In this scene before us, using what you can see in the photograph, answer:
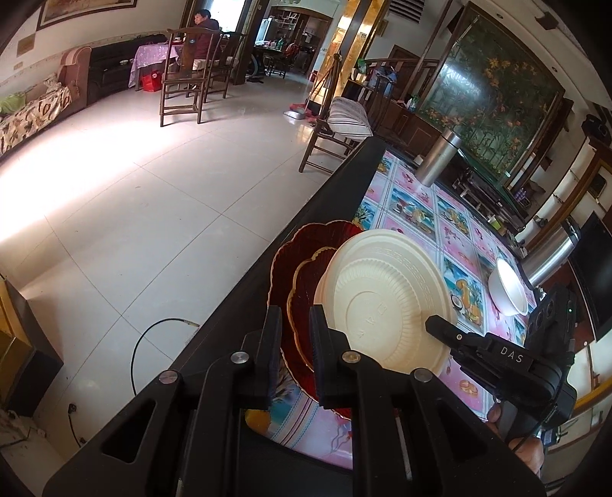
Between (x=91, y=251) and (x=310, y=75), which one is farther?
(x=310, y=75)

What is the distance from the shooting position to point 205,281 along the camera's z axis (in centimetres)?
102.1

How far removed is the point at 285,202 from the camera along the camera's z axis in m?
1.54

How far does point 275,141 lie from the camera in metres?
2.08

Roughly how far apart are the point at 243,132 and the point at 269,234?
130.6cm

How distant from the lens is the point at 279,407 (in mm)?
162

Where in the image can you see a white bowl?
[507, 287]

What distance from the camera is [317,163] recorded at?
199.8cm

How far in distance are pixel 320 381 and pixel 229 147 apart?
6.594ft

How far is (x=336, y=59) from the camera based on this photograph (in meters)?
1.19

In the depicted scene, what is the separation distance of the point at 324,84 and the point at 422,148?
62.63 inches

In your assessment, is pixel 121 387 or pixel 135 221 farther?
pixel 135 221

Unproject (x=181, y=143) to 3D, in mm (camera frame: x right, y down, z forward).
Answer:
(-927, -881, 1639)

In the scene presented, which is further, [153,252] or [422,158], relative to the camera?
[422,158]

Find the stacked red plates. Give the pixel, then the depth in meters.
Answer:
[302,252], 0.216 meters

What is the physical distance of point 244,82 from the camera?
3366mm

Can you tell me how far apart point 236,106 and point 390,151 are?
8.260 feet

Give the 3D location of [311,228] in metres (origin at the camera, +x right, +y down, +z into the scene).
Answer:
(0.017, -0.022, 0.225)

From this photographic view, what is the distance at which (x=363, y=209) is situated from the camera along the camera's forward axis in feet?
1.28
